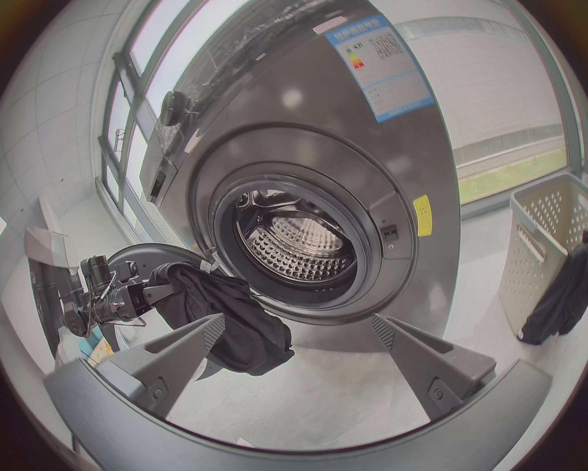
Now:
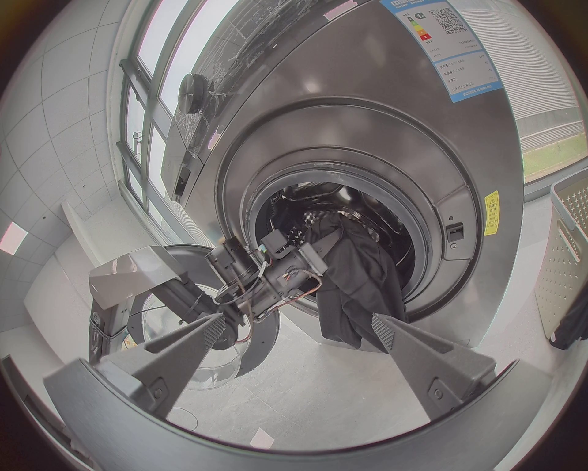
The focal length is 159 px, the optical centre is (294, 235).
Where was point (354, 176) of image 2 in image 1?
[296, 186]
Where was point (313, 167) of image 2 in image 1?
[264, 178]
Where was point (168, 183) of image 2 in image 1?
[146, 184]
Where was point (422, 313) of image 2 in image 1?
[374, 311]
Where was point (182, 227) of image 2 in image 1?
[155, 227]
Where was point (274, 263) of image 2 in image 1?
moved
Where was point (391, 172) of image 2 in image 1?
[327, 183]
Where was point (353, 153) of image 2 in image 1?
[296, 167]
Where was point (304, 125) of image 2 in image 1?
[257, 143]
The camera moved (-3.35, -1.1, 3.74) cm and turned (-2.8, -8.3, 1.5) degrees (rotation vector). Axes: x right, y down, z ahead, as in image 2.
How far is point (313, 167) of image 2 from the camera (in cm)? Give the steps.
Same point in image 1: (264, 178)
Lens distortion: small
With the camera's turn undone = (264, 178) rotated by (2.8, 8.3, -1.5) degrees = (285, 171)
Parallax in x = 285 − 313 = -28 px
Pixels from centre = 285 − 294 = -9 px
Depth = (focal length × move right − pixels from centre × move ahead) / parallax = (159 × (-3.35) − (-9) × 3.74) / (-28) = (-532.65 − (-33.66)) / (-28) = -498.99 / (-28) = 17.8 cm
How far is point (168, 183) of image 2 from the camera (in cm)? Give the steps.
Same point in image 1: (146, 184)
Lens distortion: too large to triangulate
Depth ≈ 31.7 cm
